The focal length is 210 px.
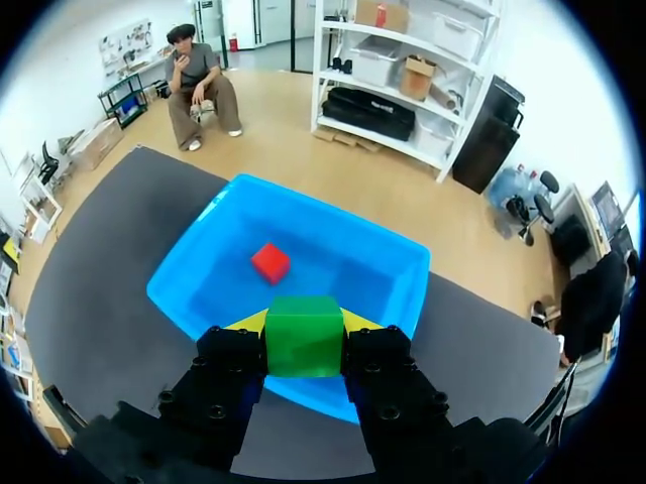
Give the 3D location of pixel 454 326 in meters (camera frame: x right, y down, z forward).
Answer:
(0.186, 0.119, 0.213)

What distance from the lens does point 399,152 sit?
1570mm

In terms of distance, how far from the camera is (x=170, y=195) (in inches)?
12.16

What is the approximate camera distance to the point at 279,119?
5.833ft

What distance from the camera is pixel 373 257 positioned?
231 mm

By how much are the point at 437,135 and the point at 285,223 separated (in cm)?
144.8

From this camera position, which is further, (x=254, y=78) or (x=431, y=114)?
(x=254, y=78)

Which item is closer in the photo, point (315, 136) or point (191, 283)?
point (191, 283)

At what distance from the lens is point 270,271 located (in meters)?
0.215

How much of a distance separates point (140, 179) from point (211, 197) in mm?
200

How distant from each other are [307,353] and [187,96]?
1.886 metres

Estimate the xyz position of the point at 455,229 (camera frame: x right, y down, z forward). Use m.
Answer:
(0.964, -0.036, 1.195)

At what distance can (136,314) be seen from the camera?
200mm

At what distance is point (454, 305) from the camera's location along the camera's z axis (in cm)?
22.9

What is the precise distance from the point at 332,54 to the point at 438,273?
285.6 cm

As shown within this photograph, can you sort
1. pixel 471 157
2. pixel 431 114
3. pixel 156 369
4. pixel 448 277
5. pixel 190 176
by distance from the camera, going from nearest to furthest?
pixel 156 369 → pixel 190 176 → pixel 448 277 → pixel 471 157 → pixel 431 114

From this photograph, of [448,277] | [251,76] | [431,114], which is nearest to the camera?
[448,277]

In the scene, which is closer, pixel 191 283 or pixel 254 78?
pixel 191 283

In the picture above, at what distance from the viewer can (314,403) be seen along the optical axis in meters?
0.116

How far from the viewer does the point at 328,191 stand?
4.310 feet

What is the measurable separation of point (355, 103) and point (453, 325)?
5.208 feet

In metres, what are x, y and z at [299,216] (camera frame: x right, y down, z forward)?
(-0.013, -0.020, 0.234)

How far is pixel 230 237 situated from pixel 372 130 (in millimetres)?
1514
